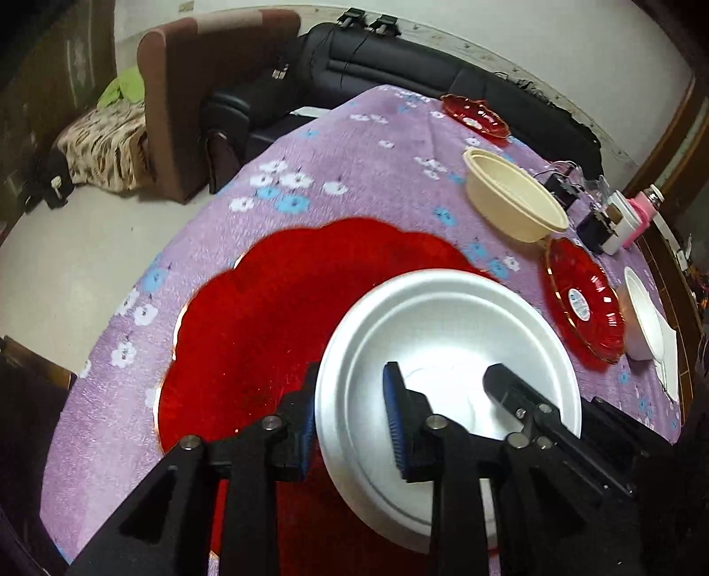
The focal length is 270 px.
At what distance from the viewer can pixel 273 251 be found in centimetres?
13.6

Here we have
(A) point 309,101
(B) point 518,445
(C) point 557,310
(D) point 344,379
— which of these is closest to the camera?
(B) point 518,445

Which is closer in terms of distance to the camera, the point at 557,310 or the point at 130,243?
the point at 557,310

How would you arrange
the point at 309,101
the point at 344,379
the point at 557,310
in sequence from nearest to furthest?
the point at 344,379
the point at 557,310
the point at 309,101

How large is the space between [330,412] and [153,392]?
0.107 metres

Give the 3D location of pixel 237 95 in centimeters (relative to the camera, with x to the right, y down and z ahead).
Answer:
(-47.9, -83.4, 81.4)

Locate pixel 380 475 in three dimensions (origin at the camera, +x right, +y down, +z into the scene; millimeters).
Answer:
(11, 74, 97)

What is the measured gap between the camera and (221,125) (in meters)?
0.888

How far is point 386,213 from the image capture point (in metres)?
0.227

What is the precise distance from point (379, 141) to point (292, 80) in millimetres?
1185

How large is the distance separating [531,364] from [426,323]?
0.068m

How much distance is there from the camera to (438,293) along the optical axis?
0.132m

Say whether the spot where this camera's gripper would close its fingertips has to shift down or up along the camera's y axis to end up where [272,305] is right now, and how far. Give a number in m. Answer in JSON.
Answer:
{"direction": "up", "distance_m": 0.031}

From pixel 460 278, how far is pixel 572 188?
38.2 centimetres

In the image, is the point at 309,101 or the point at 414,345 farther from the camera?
the point at 309,101

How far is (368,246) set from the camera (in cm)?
15.3

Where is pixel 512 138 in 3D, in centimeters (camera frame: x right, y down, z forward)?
(36.1, -36.5, 46.3)

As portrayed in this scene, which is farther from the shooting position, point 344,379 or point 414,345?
point 414,345

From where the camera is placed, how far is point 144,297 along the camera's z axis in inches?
5.54

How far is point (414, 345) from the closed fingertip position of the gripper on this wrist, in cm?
3.5

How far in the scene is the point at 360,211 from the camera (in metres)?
0.219

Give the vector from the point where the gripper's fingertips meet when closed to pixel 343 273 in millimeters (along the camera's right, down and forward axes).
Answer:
(-5, -49, 21)

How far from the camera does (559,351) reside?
0.115 meters

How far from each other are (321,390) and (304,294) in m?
0.064

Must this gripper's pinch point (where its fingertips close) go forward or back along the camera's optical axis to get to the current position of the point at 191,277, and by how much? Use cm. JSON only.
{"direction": "forward", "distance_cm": 2.4}

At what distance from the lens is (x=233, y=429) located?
0.108 m
